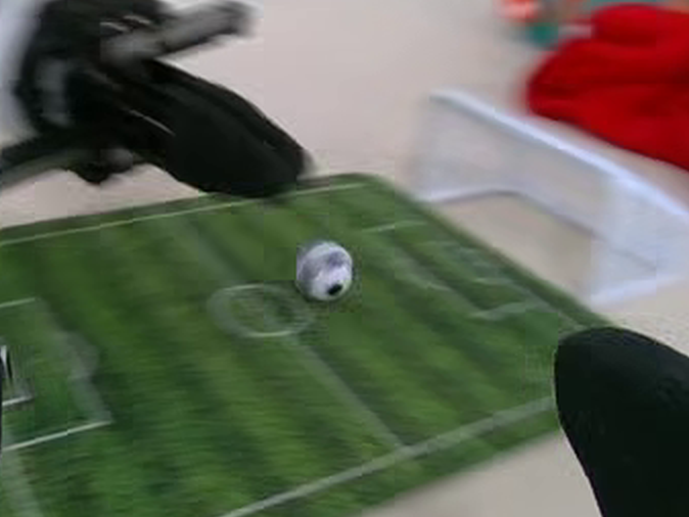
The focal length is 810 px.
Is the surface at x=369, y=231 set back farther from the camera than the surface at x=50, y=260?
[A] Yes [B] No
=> A
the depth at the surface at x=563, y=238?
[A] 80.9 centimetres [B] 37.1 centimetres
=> B
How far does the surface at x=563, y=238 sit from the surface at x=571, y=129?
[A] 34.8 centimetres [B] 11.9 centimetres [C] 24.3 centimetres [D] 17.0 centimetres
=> D
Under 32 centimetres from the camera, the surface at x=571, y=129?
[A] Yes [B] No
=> B
